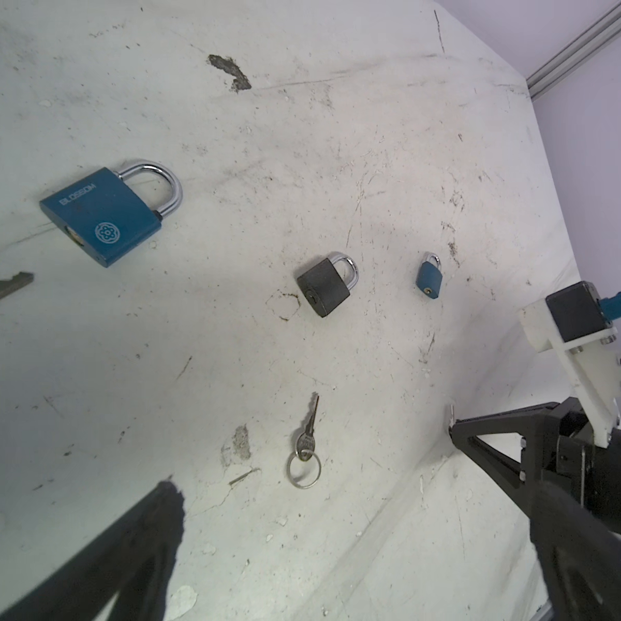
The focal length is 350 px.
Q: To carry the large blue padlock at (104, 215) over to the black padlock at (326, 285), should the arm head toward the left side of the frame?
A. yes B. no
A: B.
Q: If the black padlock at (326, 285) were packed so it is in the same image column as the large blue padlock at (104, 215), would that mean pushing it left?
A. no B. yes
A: B.
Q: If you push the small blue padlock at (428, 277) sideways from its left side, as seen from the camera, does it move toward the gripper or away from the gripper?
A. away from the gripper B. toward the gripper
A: A.
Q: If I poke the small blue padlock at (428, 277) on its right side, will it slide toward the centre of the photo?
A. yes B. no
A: A.
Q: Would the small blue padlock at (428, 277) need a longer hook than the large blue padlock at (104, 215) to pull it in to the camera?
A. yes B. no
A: A.
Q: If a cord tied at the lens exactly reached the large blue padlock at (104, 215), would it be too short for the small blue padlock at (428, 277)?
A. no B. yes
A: B.
